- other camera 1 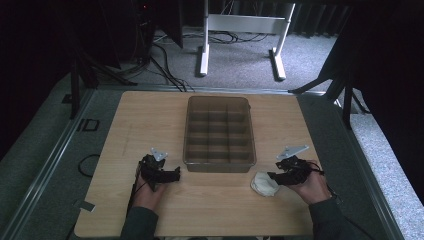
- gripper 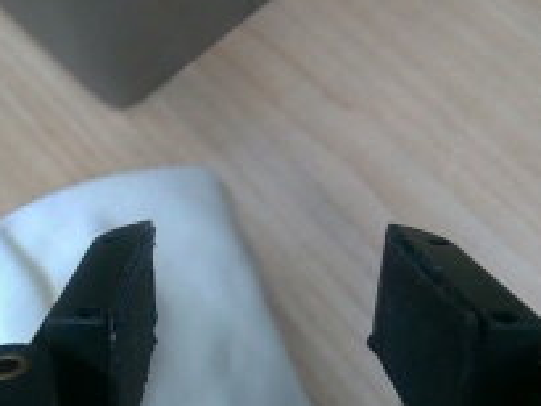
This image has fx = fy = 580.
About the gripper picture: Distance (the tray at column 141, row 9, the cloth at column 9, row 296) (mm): 78
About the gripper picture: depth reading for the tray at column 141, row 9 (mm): 137
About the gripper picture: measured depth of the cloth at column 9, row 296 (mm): 139
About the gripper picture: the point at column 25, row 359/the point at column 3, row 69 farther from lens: point at column 3, row 69
